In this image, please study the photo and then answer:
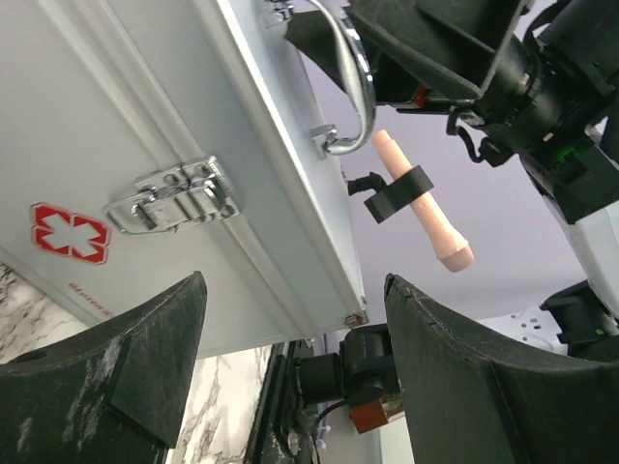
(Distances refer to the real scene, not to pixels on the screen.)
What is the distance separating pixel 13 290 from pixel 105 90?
0.422ft

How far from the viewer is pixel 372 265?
787mm

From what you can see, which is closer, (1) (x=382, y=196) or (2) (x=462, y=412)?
(2) (x=462, y=412)

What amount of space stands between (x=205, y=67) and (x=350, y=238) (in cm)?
15.6

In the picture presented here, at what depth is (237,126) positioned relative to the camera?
138 mm

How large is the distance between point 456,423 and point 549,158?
276 mm

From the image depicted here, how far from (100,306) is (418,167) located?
453 millimetres

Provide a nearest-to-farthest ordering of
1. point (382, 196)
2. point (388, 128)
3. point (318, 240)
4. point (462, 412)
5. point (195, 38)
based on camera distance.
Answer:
1. point (462, 412)
2. point (195, 38)
3. point (318, 240)
4. point (382, 196)
5. point (388, 128)

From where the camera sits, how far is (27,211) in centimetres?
16.3

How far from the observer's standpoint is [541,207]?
2.291 feet

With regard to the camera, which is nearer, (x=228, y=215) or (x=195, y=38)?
(x=195, y=38)

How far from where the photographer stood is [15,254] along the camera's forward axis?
0.184m

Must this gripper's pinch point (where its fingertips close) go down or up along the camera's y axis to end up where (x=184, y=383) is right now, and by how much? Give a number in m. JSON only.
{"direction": "down", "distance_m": 0.029}

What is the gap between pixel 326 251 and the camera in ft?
0.604

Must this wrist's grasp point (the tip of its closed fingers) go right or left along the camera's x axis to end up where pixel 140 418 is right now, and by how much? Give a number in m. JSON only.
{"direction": "left", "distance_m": 0.035}

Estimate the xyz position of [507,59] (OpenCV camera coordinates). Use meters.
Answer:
(0.122, -0.111, 0.234)

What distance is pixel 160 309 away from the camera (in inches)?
4.14

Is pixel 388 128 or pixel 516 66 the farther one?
pixel 388 128

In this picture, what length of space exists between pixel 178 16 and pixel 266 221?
0.085 metres

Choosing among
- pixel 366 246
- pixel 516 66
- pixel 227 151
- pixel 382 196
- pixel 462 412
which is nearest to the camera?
pixel 462 412

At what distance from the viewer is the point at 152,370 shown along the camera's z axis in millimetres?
98

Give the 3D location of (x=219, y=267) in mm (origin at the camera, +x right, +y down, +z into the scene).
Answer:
(-46, 15, 189)

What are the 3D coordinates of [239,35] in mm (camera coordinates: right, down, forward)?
(-23, -64, 120)

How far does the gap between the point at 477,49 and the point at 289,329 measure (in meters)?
0.184

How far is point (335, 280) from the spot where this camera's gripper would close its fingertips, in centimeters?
5.4

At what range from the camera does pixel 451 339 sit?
83 mm

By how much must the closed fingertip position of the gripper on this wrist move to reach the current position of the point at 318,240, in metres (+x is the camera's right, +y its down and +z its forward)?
(0.009, -0.017, 0.030)
